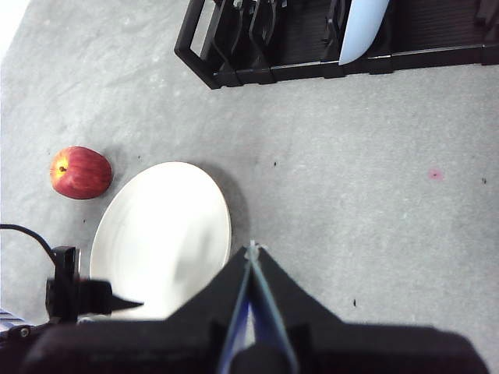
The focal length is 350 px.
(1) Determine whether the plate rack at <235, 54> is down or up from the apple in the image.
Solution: up
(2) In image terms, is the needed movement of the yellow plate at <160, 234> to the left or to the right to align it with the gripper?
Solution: right
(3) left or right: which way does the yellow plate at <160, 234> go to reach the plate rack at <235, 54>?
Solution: right
